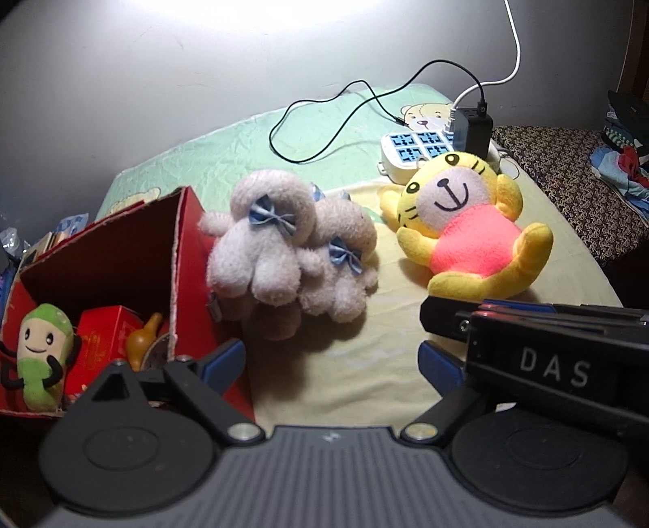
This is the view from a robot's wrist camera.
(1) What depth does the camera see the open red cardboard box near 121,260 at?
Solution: 26.7cm.
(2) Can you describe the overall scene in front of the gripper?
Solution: Several soft toys sit on a pale green and yellow cloth, next to an open red box that already holds a few items. Behind them are a white power strip, a black plug-in adapter and some cables against a plain wall. The black jaws of a gripper reach in from the bottom of the view.
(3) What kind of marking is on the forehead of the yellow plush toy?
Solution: Dark stripes
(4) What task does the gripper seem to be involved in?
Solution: It seems to be picking up toys and putting them into a box.
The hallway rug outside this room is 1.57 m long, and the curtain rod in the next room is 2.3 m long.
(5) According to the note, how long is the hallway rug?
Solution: 1.57 m
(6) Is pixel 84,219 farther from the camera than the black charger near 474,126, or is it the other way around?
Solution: Pixel 84,219.
